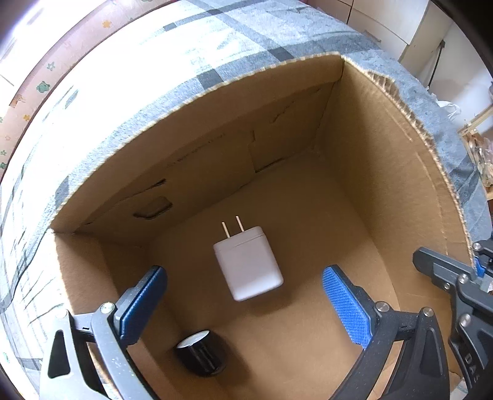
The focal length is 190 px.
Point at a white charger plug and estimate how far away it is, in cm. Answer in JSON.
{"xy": [245, 257], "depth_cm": 14.1}
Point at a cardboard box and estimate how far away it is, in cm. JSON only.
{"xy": [312, 149], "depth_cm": 17.1}
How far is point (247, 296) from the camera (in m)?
0.136
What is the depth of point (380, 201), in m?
0.119
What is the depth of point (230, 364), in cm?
14.7
